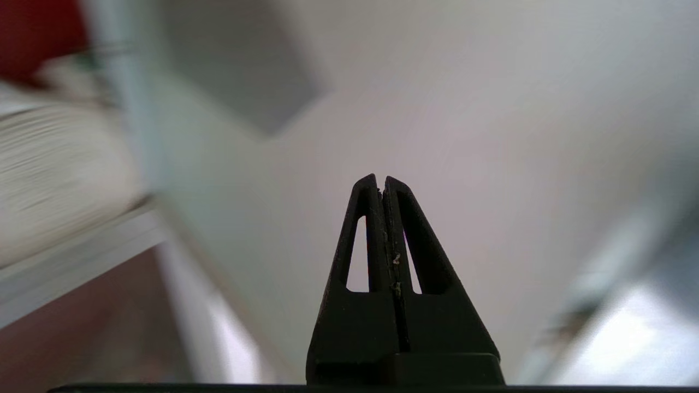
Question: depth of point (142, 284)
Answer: 66.2 centimetres.

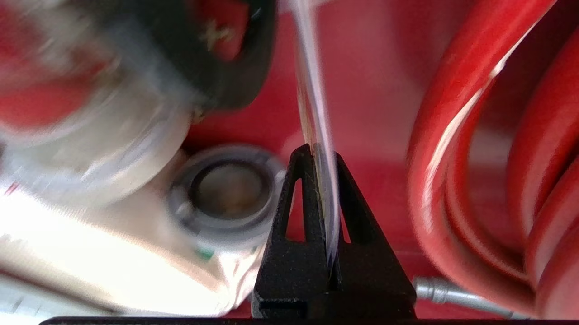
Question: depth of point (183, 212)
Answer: 23.0 centimetres.

